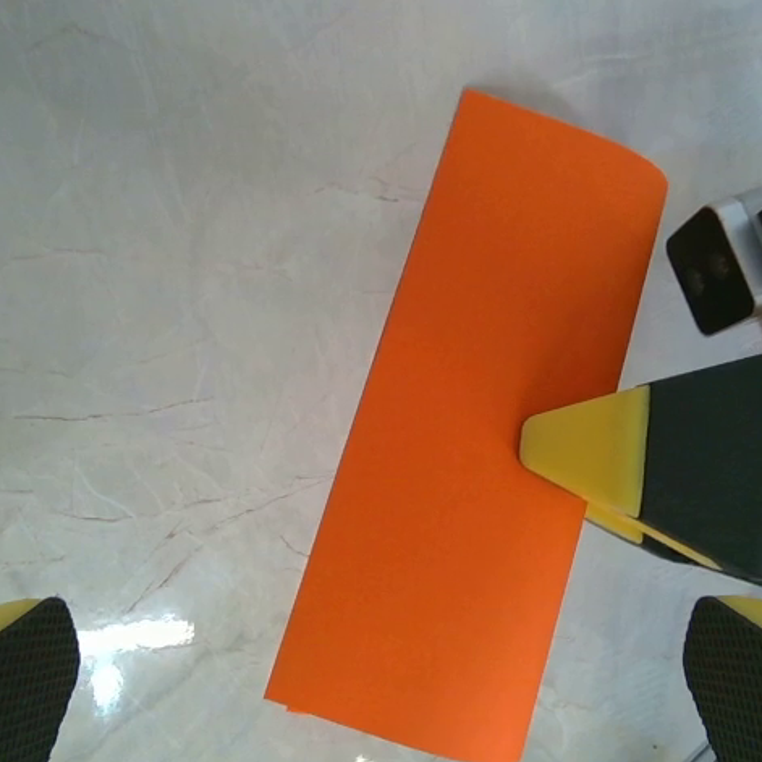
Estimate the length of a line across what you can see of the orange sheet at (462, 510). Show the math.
Real size ≈ 19.8 cm
Endpoints: (388, 739), (585, 133)
Size in pixels = √((585 − 388)² + (739 − 133)²) = 637 px
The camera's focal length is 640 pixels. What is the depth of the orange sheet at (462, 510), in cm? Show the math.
Distance = focal length × real size / size in pixels = 640 × 19.8 / 637 = 19.9 cm
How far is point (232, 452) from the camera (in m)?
0.162
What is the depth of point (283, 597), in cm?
18.2
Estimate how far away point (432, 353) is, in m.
0.195
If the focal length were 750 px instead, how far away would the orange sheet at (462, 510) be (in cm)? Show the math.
Distance = focal length × real size / size in pixels = 750 × 19.8 / 637 = 23.3 cm
